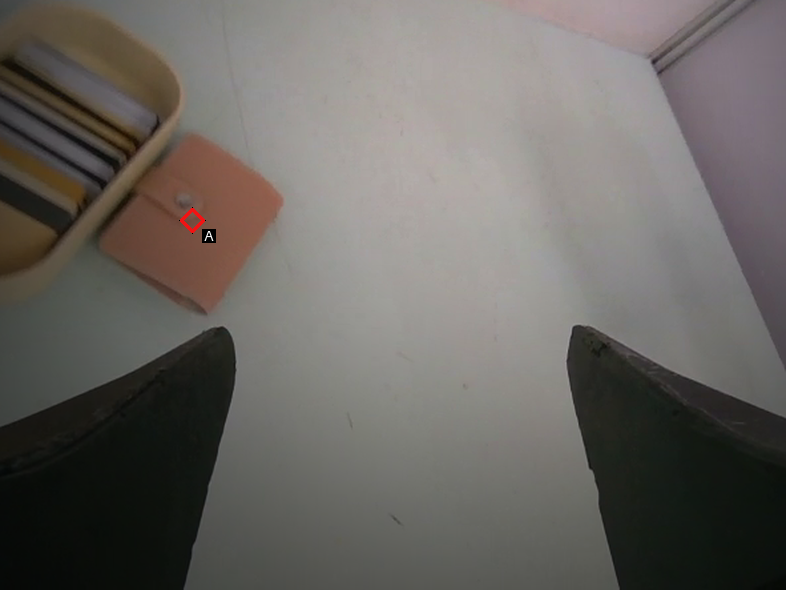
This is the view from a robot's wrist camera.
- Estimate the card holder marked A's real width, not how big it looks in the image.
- approx. 0.078 m
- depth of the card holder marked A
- approx. 0.355 m
